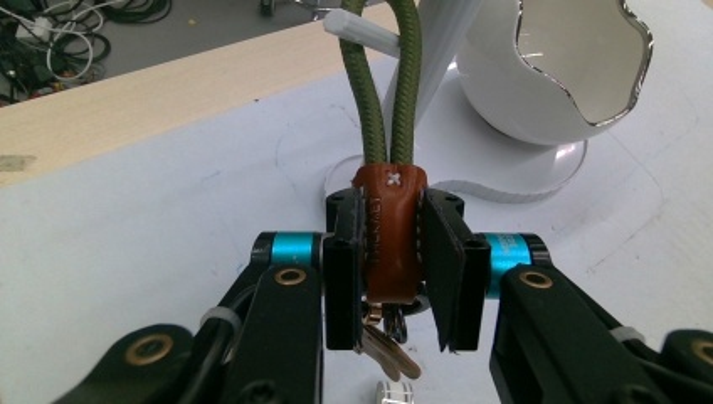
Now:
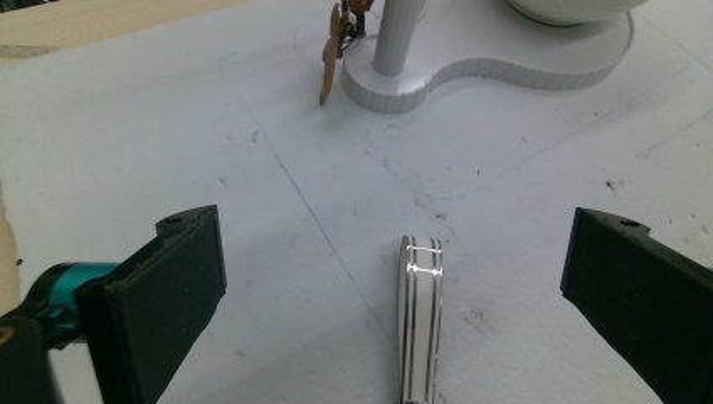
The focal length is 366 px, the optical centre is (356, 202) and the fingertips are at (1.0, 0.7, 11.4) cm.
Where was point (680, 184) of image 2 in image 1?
[622, 300]
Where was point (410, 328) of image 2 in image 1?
out of view
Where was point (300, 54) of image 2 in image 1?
[282, 172]
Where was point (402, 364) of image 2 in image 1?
out of view
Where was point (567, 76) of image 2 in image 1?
[529, 196]
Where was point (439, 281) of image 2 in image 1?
out of view
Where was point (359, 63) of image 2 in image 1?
[340, 182]
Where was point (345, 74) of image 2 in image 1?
[324, 195]
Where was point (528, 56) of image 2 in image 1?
[494, 175]
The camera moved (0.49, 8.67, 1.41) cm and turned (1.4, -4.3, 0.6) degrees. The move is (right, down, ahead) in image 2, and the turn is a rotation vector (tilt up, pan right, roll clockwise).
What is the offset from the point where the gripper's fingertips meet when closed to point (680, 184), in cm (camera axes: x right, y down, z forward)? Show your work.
Match in image 1: (622, 300)
Lens distortion: small
With the camera's turn undone = (622, 300) rotated by (-1.4, 4.3, -0.6) degrees = (670, 313)
Disparity in y = 313 - 184 = 129 px
Pixels from centre = 313 - 202 = 111 px
Depth = (focal length × move down - pixels from centre × move ahead) / disparity = (366 × 8.67 - 111 × 1.41) / 129 = (3173.22 - 156.51) / 129 = 3016.71 / 129 = 23.4 cm
Right of the camera ≈ 20.9 cm
Down from the camera ≈ -1.1 cm
From the fingertips = (right, down, depth) - fingertips = (20.9, -1.1, 23.4) - (1.0, 0.7, 11.4) = (19.9, -1.8, 12.0) cm
If I closed now, would that point be between the fingertips? no
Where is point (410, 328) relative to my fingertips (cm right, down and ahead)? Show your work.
Match in image 1: out of view, so can't triangulate
Depth by eye ≈ 15.9 cm
Right of the camera = (x - centre x) × depth / focal length = (410 - 356) × 15.9 / 366 = 2.3 cm
Down from the camera = (y - centre y) × depth / focal length = (328 - 202) × 15.9 / 366 = 5.5 cm
From the fingertips = (right, down, depth) - fingertips = (2.3, 5.5, 15.9) - (1.0, 0.7, 11.4) = (1.3, 4.8, 4.5) cm
If I closed now, would that point be between the fingertips? no
